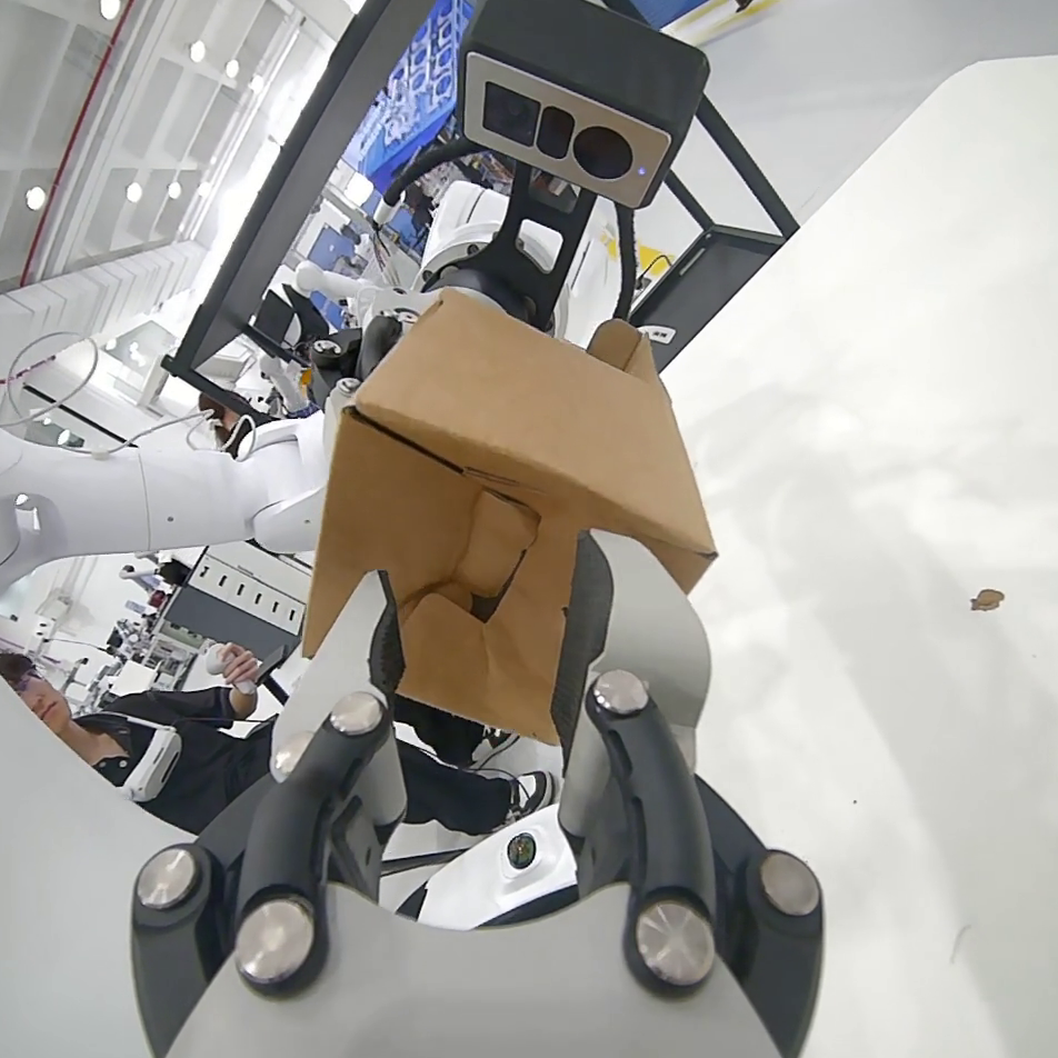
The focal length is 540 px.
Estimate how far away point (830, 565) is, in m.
0.324
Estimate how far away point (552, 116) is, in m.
0.150
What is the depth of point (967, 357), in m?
0.312
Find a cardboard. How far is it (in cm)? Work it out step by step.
Location: (488, 442)
Opposite edges: (327, 484), (713, 555)
Size in the image = sqrt((713 - 327)^2 + (555 - 484)^2) = 392 px
Actual size ≈ 8.5 cm
Distance = focal length * actual size / size in the image = 540 * 8.5 / 392 = 11.7 cm
